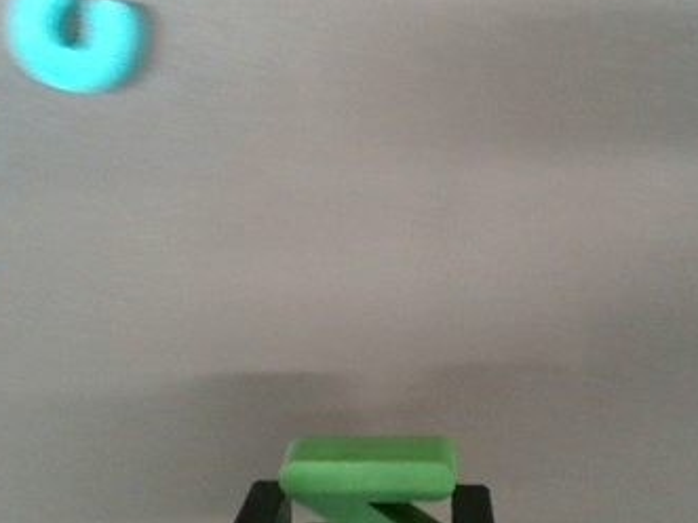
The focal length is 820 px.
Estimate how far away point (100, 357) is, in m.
0.196
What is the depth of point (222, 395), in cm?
19.8
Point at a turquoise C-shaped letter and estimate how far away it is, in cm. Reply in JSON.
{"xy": [98, 62], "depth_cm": 17.0}
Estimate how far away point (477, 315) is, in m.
0.192
